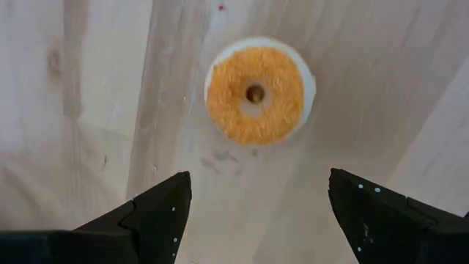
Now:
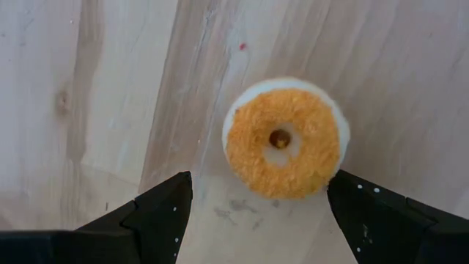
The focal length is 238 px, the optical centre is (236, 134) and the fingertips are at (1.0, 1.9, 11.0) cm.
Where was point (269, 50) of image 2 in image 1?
[248, 10]
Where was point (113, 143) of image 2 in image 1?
[108, 102]
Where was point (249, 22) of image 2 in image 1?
out of view
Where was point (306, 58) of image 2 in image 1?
[279, 20]
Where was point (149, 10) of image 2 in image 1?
out of view
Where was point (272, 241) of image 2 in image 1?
[251, 185]
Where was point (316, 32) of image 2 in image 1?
out of view
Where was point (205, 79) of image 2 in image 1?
[188, 39]
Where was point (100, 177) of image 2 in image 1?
[96, 134]
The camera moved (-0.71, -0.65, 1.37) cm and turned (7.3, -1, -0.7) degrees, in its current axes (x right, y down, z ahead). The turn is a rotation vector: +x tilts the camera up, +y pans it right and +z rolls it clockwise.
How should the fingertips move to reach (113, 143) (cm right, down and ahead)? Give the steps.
Same point in image 1: (108, 102)
Lens distortion: small
Corrected for the turn = (108, 102) rotated by (-7.3, 1, 0.7) degrees = (115, 131)
Shift in y = 131 - 143 = -12 px
Pixels from centre = 131 - 134 = -3 px
Depth = (focal length * move down - pixels from centre * move ahead) / shift = (238 * (-0.65) - (-3) * 1.37) / (-12) = (-154.7 - (-4.11)) / (-12) = -150.59 / (-12) = 12.5 cm
Right of the camera = (x - centre x) * depth / focal length = (113 - 236) * 12.5 / 238 = -6.5 cm
Down from the camera = (y - centre y) * depth / focal length = (143 - 134) * 12.5 / 238 = 0.5 cm
From the fingertips = (right, down, depth) - fingertips = (-6.5, 0.5, 12.5) - (1.0, 1.9, 11.0) = (-7.5, -1.4, 1.5) cm
Between the fingers? no
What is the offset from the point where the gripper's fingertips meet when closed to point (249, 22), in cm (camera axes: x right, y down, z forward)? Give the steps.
Same point in image 1: out of view, so can't triangulate
Estimated depth ~ 9.7 cm
Right of the camera = (x - centre x) * depth / focal length = (249 - 236) * 9.7 / 238 = 0.5 cm
Down from the camera = (y - centre y) * depth / focal length = (22 - 134) * 9.7 / 238 = -4.6 cm
From the fingertips = (right, down, depth) - fingertips = (0.5, -4.6, 9.7) - (1.0, 1.9, 11.0) = (-0.5, -6.5, -1.3) cm
Between the fingers? no
